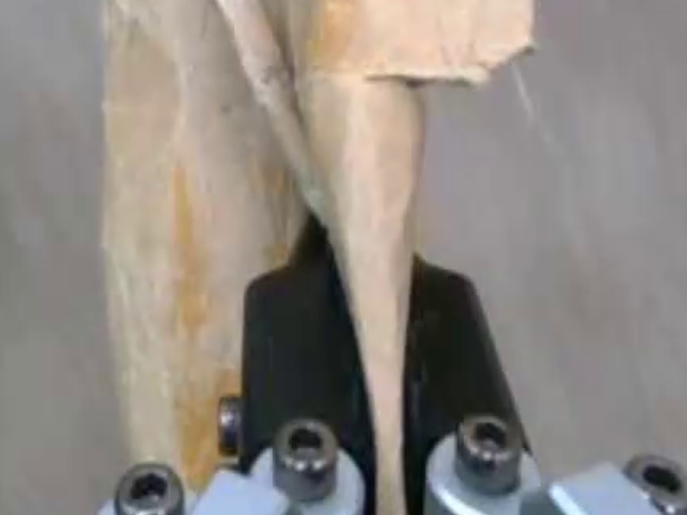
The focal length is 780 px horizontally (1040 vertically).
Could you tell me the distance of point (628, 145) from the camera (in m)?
0.54

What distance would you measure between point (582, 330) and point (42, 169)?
326 mm

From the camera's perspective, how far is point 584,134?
0.54 metres

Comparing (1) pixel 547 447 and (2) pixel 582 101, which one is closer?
(1) pixel 547 447

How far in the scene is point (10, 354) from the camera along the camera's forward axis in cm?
39.7

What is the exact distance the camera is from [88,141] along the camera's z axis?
46.6 centimetres

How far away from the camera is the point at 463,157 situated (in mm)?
509

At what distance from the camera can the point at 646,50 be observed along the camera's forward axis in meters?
0.58

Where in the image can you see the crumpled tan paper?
(305,3)

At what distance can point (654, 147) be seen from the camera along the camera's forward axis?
541 millimetres

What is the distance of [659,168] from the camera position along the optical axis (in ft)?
1.75

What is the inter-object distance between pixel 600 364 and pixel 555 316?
31 mm

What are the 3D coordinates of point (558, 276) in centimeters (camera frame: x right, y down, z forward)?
(12.8, 0.9, 48.1)

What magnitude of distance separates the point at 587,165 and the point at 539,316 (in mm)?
102

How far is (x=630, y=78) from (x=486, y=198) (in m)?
0.15

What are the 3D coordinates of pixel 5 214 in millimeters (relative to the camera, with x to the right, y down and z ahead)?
(-195, -19, 434)
